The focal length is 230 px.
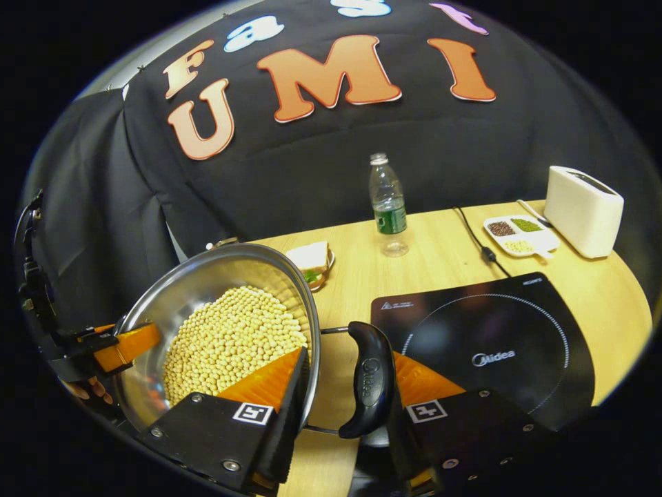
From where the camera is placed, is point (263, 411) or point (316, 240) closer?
point (263, 411)

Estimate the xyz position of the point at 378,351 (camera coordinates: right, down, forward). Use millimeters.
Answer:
(27, 66, 110)

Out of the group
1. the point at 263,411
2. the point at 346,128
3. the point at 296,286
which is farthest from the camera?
the point at 346,128

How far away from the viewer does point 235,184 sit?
67.5cm

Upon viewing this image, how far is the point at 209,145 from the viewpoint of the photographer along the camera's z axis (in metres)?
0.55

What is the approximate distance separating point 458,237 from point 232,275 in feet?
1.55

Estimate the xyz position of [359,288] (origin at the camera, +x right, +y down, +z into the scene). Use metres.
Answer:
(0.054, 0.086, 0.407)

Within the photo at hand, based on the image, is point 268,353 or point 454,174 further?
point 454,174

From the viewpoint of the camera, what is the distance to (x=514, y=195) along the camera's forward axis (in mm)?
536

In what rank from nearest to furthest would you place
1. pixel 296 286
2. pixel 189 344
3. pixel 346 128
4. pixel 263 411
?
pixel 263 411, pixel 296 286, pixel 189 344, pixel 346 128

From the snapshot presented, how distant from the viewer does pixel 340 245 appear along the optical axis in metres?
0.57

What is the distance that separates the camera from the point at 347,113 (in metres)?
0.51

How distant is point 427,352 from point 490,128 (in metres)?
0.69

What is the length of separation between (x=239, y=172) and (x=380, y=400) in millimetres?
749

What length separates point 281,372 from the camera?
0.335 feet

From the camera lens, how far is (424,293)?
28.3 cm

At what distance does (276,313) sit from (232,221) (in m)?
0.68

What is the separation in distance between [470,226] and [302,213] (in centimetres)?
52.8

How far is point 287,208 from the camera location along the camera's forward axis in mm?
732

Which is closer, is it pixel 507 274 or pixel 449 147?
pixel 507 274

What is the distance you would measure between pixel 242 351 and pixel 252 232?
69.0 cm

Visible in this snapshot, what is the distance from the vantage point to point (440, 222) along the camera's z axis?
53.6cm

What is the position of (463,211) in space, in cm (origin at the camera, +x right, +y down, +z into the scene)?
(38.1, -12.3, 54.2)
